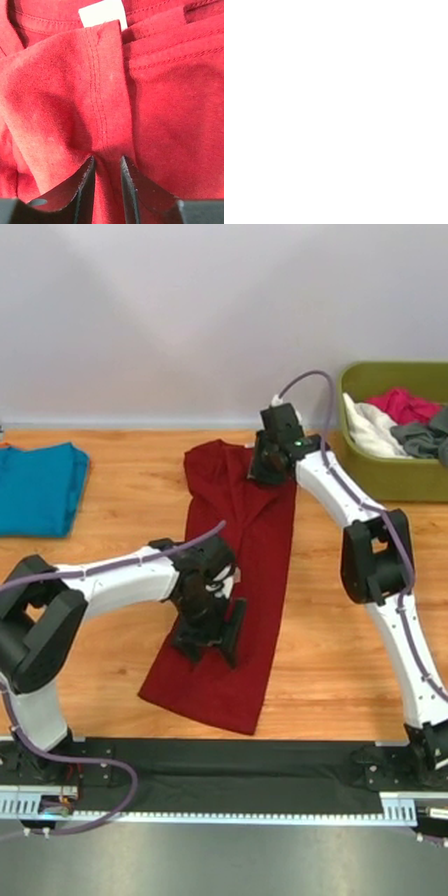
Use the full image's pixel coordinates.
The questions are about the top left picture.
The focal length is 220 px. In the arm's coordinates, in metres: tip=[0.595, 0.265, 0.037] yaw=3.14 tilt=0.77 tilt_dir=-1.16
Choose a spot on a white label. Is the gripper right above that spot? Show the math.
White label: at (102, 12)
Spot straight below the gripper: (108, 162)
Gap right in the picture ~ 0.000 m
Gap up in the picture ~ 0.094 m
Picture right, in the arm's axes = (cos(yaw), sin(yaw)) = (cos(3.14), sin(3.14)) = (-1.000, 0.002)
Picture up, in the arm's axes = (-sin(yaw), cos(yaw)) = (-0.002, -1.000)
Move = gap right * picture right + gap up * picture up = 0.000 * (-1.000, 0.002) + 0.094 * (-0.002, -1.000) = (0.000, -0.094) m
New position = tip + move = (0.595, 0.265) + (0.000, -0.094) = (0.595, 0.171) m
Length of the move = sqrt(0.000**2 + (-0.094)**2) = 0.094 m
Lined up (within 0.02 m)? 0.094 >= 0.02, so no
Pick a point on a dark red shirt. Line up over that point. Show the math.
Dark red shirt: at (201, 112)
Spot straight below the gripper: (108, 162)
Gap right in the picture ~ 0.058 m
Gap up in the picture ~ 0.035 m
Picture right, in the arm's axes = (cos(yaw), sin(yaw)) = (cos(3.14), sin(3.14)) = (-1.000, 0.002)
Picture up, in the arm's axes = (-sin(yaw), cos(yaw)) = (-0.002, -1.000)
Move = gap right * picture right + gap up * picture up = 0.058 * (-1.000, 0.002) + 0.035 * (-0.002, -1.000) = (-0.058, -0.035) m
New position = tip + move = (0.595, 0.265) + (-0.058, -0.035) = (0.537, 0.230) m
Length of the move = sqrt((-0.058)**2 + (-0.035)**2) = 0.068 m
Lined up before the move (within 0.02 m)? 0.068 >= 0.02, so no
